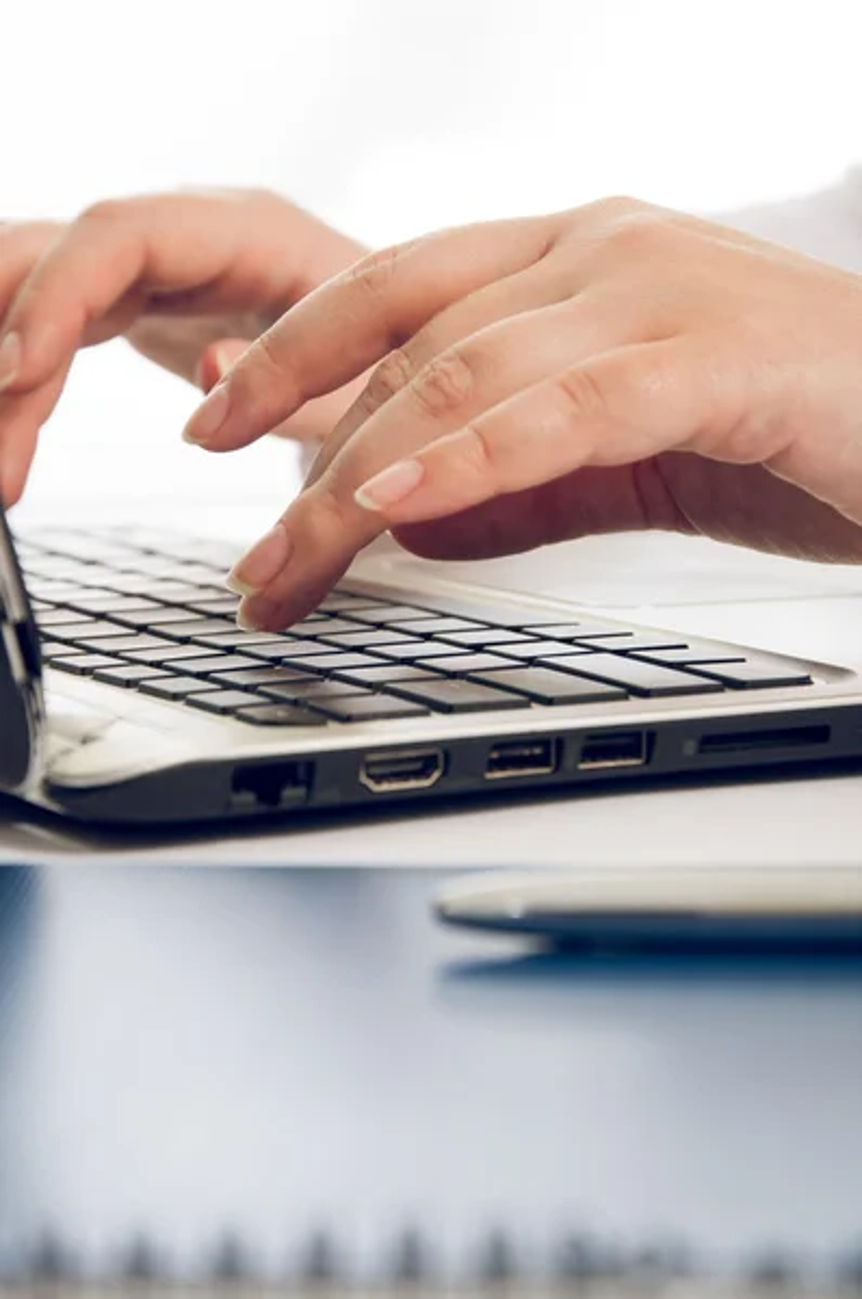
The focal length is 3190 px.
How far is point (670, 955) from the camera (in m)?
0.471
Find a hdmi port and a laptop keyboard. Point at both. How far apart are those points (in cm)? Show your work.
Hdmi port: pixel (401, 769), depth ≈ 55.0 cm
Laptop keyboard: pixel (343, 646), depth ≈ 62.8 cm
Gap in the image plane ≈ 2.5 cm
Depth gap = 62.8 - 55.0 = 7.8 cm
Straight-line distance = √(gap in the image plane² + depth gap²) = √(2.5² + 7.8²) = 8.2 cm
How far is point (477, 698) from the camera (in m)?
0.565
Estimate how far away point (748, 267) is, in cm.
67.8
